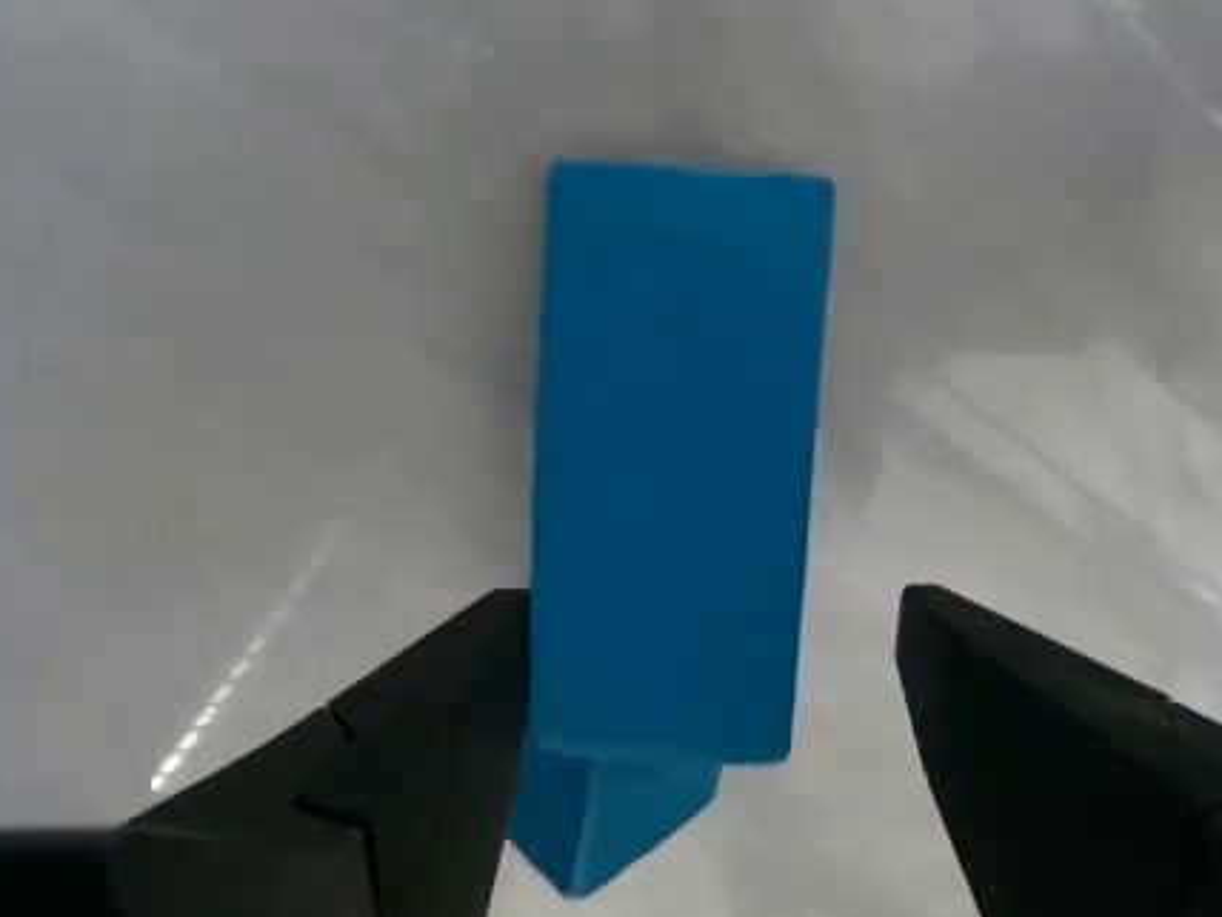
Q: real length of the dark blue block at column 689, row 247? Tell me briefly.
A: Roughly 6.3 cm.
Q: Tell me if the dark blue block at column 689, row 247 would slide into a 1.3 cm opening without touching the sides.
A: No
Q: Could you estimate how far the dark blue block at column 689, row 247 is from the camera? Tell me briefly.
A: That's 9.4 cm.
